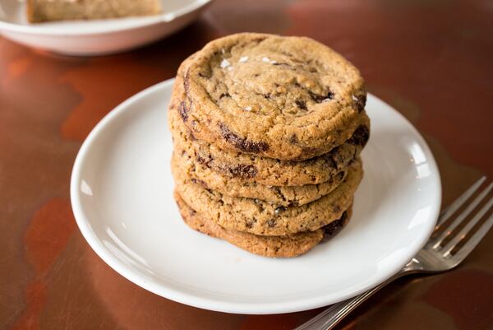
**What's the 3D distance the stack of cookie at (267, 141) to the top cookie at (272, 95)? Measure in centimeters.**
3.0 centimeters.

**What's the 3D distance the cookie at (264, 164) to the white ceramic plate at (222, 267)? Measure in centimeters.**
5.3 centimeters.

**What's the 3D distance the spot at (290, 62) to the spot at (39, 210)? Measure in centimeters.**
14.8 centimeters.

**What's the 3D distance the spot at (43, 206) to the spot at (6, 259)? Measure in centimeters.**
3.7 centimeters.

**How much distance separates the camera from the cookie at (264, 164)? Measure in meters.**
0.332 meters.

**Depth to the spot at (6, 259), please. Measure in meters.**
0.367 meters.

